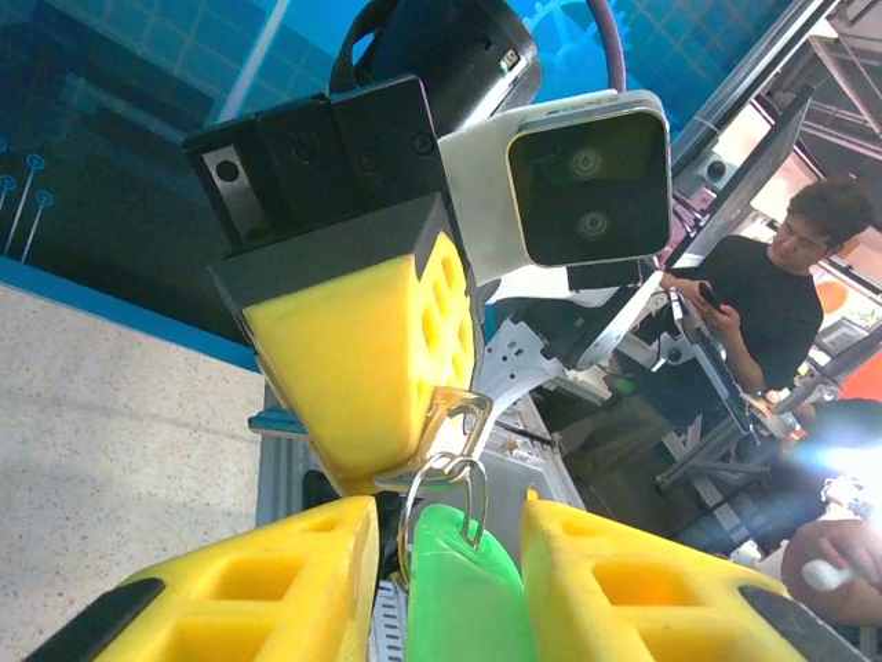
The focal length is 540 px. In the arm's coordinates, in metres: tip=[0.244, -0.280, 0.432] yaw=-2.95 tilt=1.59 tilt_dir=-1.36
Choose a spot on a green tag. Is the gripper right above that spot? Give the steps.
Green tag: pixel (466, 603)
Going straight down, the gripper lands at: (443, 532)
Offset right in the image ≈ 0.005 m
Offset up in the image ≈ -0.011 m
Image right, in the arm's axes = (cos(yaw), sin(yaw)) = (cos(-2.95), sin(-2.95)) = (-0.982, -0.190)
Image up, in the arm's axes = (-sin(yaw), cos(yaw)) = (0.190, -0.982)
Move = offset right · image right + offset up · image up = 0.005 · (-0.982, -0.190) + (-0.011) · (0.190, -0.982) = (-0.007, 0.010) m
Target = tip + move = (0.244, -0.280) + (-0.007, 0.010) = (0.237, -0.270) m
Length of the move = √((-0.007)² + 0.010²) = 0.012 m
Lined up (within 0.02 m)? 0.012 < 0.02, so yes
